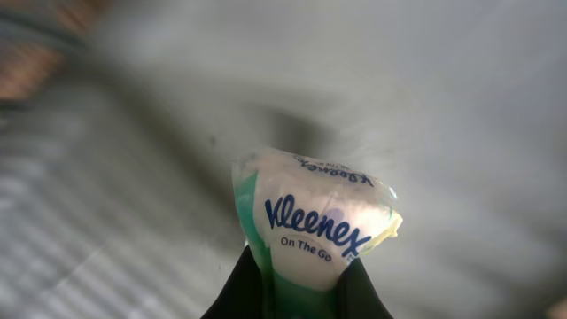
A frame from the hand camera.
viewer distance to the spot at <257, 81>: 0.132 meters
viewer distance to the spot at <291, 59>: 0.130 meters
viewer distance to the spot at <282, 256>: 0.071 meters
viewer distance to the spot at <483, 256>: 0.156 meters
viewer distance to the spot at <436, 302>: 0.163 meters
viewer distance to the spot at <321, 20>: 0.126 meters
